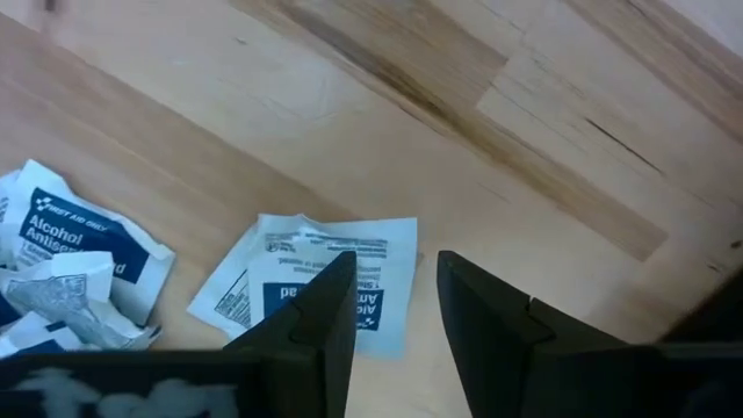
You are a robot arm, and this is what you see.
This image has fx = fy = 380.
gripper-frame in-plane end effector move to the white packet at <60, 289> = left 0.104 m, down 0.008 m
